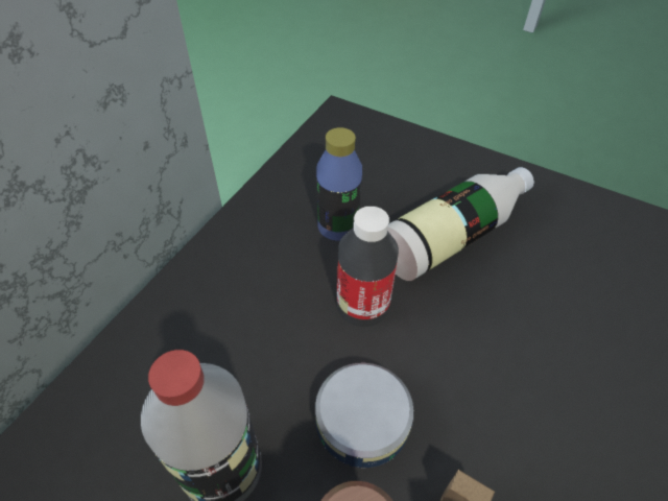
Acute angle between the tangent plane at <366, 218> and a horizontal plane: 0°
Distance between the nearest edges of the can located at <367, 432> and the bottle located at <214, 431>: 2.1 inches
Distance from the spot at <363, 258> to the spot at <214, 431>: 7.8 inches
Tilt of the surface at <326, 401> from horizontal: 2°
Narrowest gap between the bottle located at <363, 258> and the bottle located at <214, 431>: 5.8 inches
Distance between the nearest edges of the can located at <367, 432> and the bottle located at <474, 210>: 4.4 inches
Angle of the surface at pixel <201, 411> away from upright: 30°
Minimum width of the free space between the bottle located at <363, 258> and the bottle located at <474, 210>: 1.0 inches
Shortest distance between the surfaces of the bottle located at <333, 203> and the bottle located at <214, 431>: 9.4 inches
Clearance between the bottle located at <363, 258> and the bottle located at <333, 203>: 2.5 inches
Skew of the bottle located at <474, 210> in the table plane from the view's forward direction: 53°
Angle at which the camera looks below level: 51°
